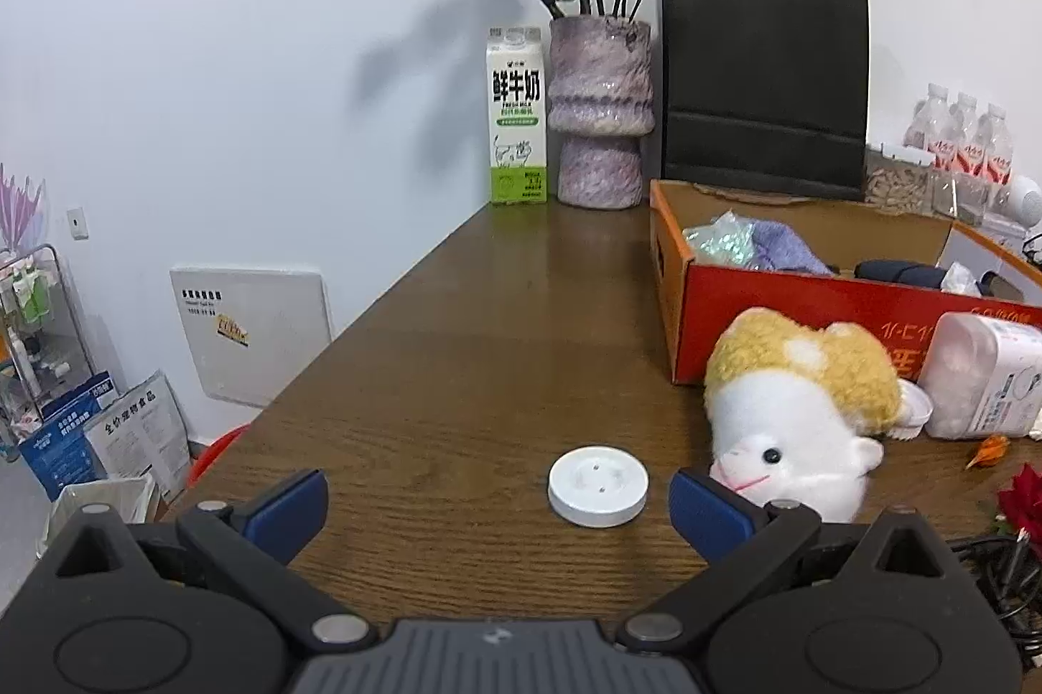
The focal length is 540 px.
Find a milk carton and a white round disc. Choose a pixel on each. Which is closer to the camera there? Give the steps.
Milk carton: at (516, 115), depth ~ 63.8 cm
White round disc: at (597, 486), depth ~ 20.8 cm
Comparison: 20.8 < 63.8
Closer to the camera: white round disc
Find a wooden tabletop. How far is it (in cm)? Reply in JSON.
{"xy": [447, 363], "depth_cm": 32.2}
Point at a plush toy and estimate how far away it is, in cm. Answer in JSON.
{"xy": [802, 413], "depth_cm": 17.7}
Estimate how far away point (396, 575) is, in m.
0.18
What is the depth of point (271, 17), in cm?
74.3
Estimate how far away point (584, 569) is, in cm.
18.3
